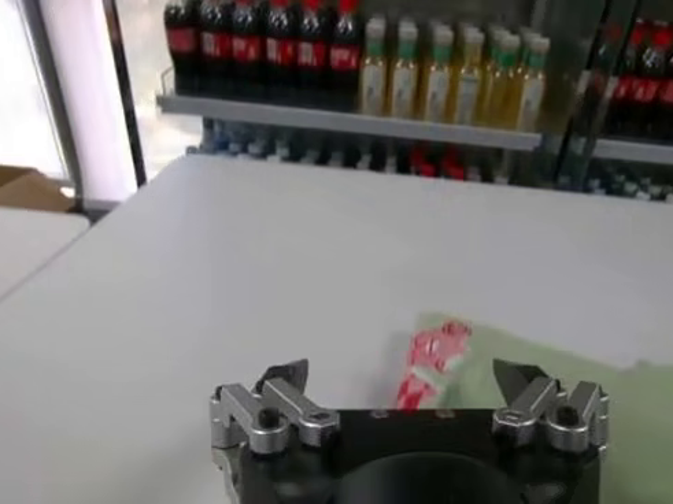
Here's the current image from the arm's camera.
The spot at pixel (587, 182) — depth?
A) 1233 mm B) 643 mm C) 2364 mm D) 4533 mm
=> A
Of the spot at pixel (570, 363) and the spot at pixel (29, 77), which lies nearer to the camera?
A) the spot at pixel (570, 363) B) the spot at pixel (29, 77)
=> A
Which has the lower depth value, the spot at pixel (599, 122) or the spot at pixel (52, 203)?
A) the spot at pixel (599, 122) B) the spot at pixel (52, 203)
=> A
Say the depth of the spot at pixel (174, 422).
A) 164 mm B) 245 mm
=> B
How far does the camera sit from the spot at pixel (125, 295)?
A) 174 mm B) 335 mm C) 645 mm
=> B
